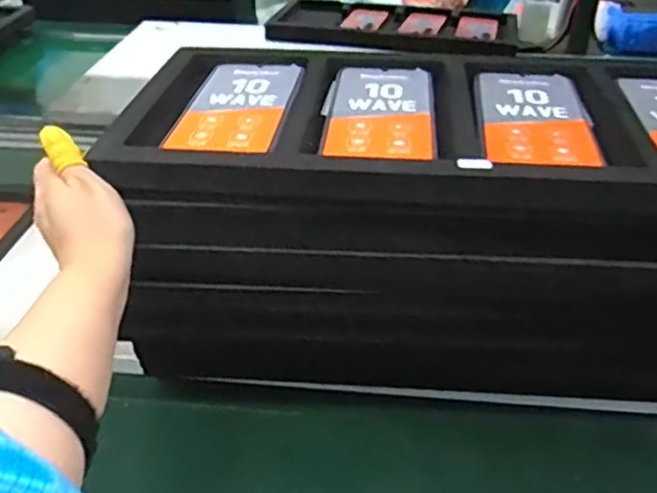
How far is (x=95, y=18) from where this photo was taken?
138.1cm

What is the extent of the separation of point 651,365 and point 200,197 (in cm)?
35.2

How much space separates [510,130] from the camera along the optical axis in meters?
0.457

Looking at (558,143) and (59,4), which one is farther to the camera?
(59,4)

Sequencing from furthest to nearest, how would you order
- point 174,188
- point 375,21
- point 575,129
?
point 375,21 → point 575,129 → point 174,188

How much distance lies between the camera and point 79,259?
14.88 inches

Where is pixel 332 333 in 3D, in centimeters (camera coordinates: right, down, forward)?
(0.3, 6.4, 47.7)

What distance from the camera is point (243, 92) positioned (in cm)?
50.9

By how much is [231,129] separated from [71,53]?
1.079 meters

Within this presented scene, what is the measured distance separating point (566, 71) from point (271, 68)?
249 millimetres

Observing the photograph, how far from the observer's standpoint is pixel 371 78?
20.99 inches

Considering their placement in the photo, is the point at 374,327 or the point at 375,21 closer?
the point at 374,327

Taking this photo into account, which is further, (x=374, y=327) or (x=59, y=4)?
(x=59, y=4)

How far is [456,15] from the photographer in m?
1.278

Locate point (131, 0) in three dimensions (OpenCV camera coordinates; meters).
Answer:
(-0.427, -0.533, 1.398)

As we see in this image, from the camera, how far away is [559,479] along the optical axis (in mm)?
490

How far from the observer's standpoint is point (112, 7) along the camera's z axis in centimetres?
139.9

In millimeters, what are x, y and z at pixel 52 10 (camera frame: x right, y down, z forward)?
(-588, -503, 1375)

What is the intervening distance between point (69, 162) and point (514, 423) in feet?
1.282

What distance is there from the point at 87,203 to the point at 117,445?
0.776ft

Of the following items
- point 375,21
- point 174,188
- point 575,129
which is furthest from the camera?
point 375,21

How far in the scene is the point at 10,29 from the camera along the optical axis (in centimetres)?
131.2

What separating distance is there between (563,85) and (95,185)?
1.207 ft
